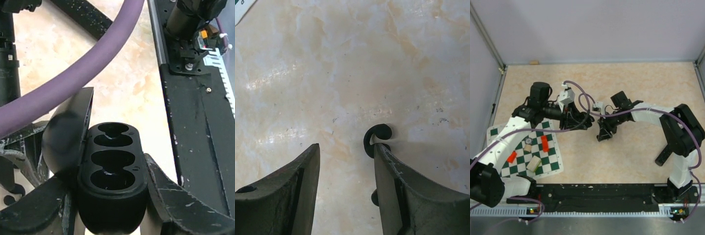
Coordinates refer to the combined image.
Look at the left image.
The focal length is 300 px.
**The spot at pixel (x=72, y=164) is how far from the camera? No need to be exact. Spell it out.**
ten centimetres

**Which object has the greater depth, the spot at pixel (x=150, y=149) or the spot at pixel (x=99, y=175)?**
the spot at pixel (x=150, y=149)

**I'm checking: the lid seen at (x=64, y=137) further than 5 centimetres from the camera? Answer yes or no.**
yes

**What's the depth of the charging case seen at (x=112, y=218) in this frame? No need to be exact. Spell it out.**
nine centimetres

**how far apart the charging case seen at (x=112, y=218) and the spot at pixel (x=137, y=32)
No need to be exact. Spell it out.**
fifty centimetres

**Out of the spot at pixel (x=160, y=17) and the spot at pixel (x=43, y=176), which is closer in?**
the spot at pixel (x=43, y=176)

